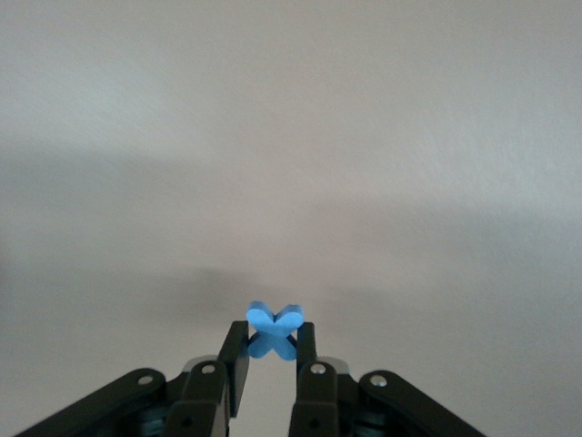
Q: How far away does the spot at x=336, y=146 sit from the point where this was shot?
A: Around 21 cm
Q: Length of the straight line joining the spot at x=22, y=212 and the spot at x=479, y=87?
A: Around 28 cm
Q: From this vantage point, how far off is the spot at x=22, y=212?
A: Around 21 cm
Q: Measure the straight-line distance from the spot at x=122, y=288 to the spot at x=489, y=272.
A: Around 23 cm
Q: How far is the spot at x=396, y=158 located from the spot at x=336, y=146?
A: Around 4 cm
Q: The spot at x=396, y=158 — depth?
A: Around 21 cm
